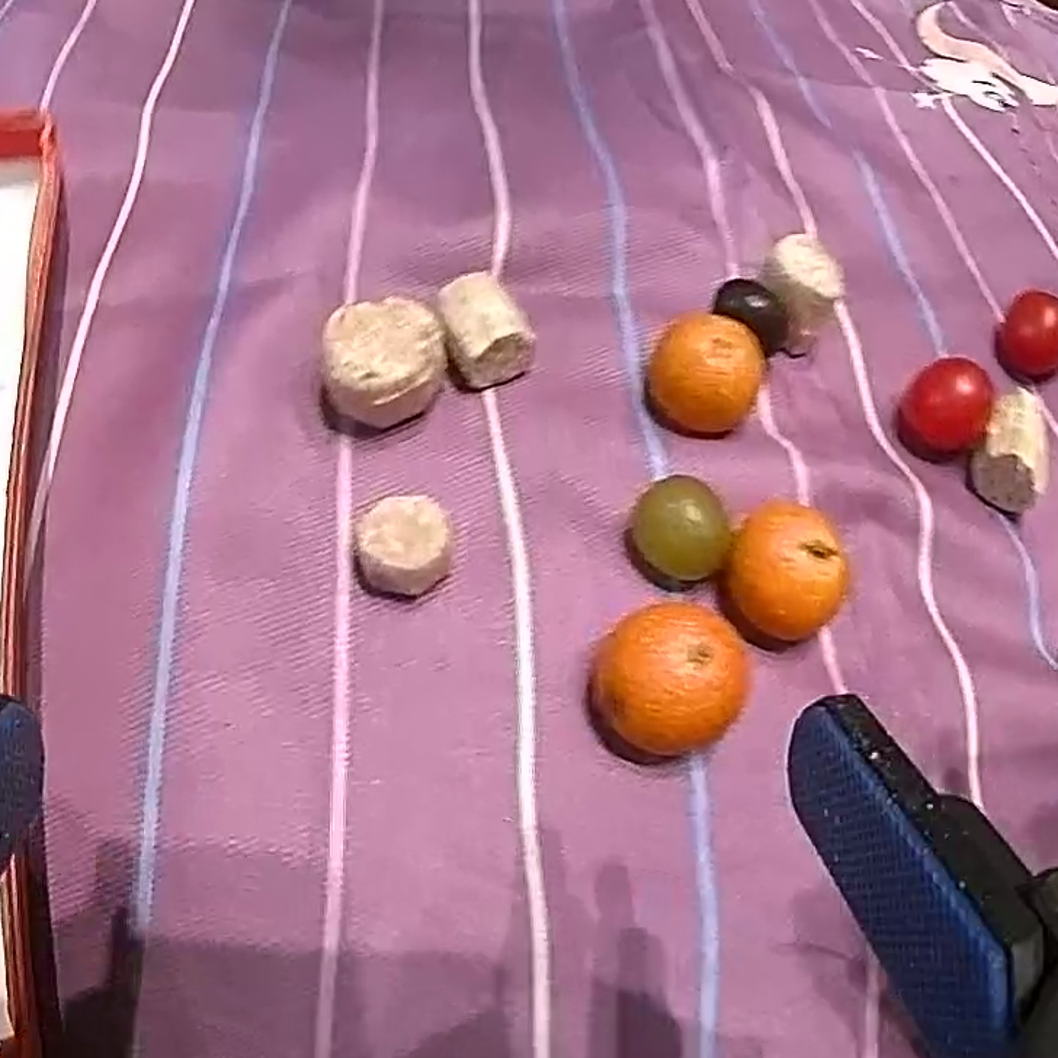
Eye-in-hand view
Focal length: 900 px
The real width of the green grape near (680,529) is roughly 3 centimetres.
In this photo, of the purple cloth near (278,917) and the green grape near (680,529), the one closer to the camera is the purple cloth.
